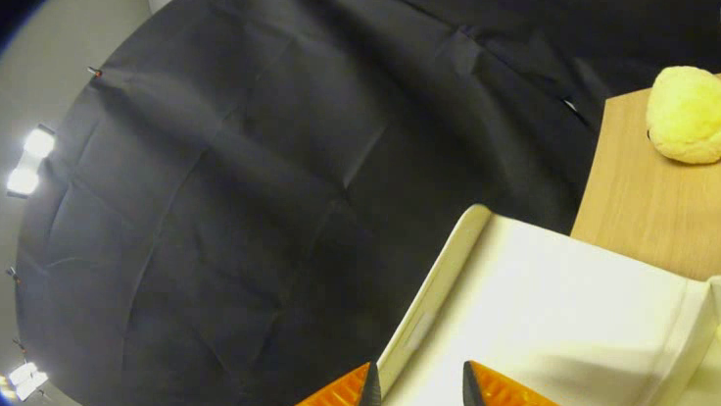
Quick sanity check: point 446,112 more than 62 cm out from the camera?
yes
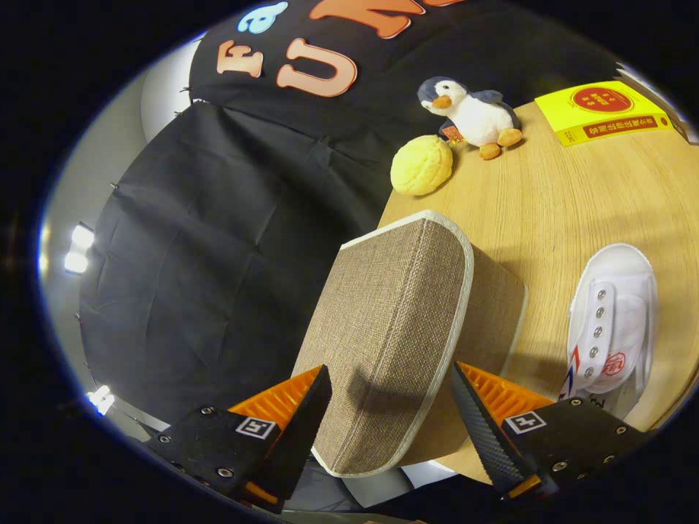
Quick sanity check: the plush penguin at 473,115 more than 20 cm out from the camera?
yes
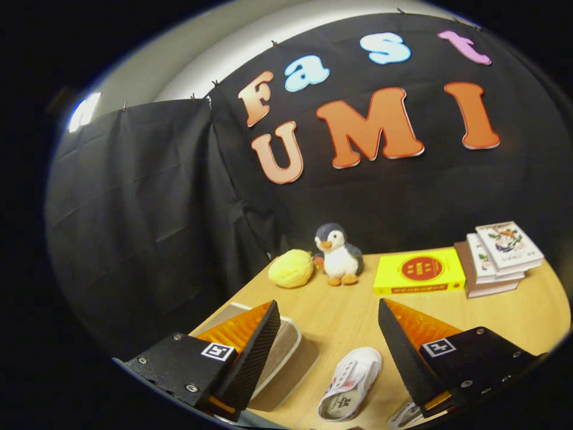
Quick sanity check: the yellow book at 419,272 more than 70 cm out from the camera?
no
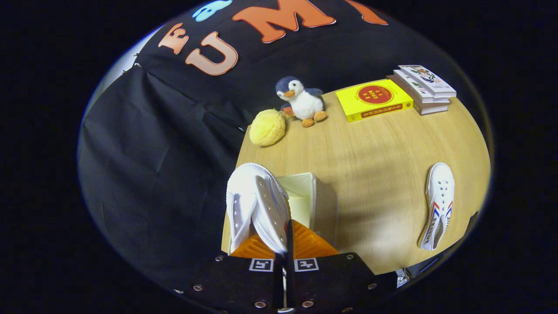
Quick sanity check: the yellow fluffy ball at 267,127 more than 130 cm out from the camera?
no
